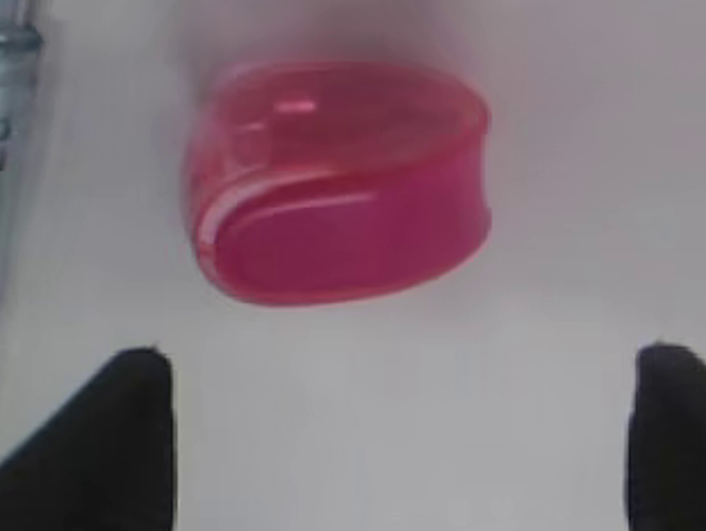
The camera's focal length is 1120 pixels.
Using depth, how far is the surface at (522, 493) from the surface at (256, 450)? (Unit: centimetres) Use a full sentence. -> A straight line from the surface at (522, 493) to the surface at (256, 450) would be 4.7 cm long.
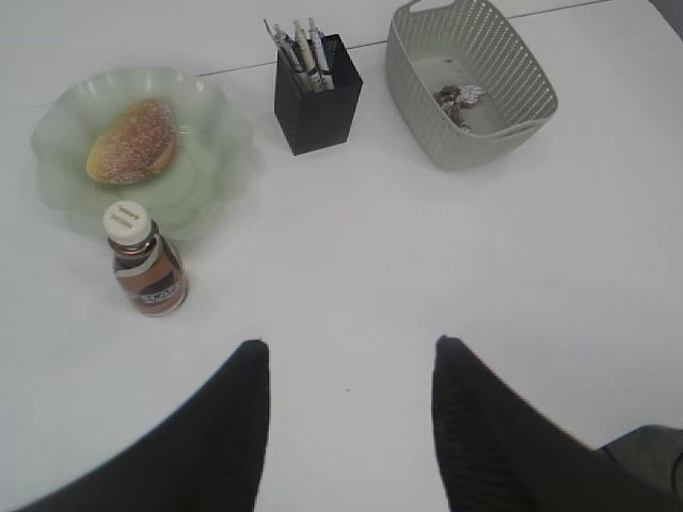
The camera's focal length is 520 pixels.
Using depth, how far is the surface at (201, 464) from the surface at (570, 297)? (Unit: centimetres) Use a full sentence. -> A straight line from the surface at (201, 464) to the surface at (570, 297) would be 60.8 cm long.
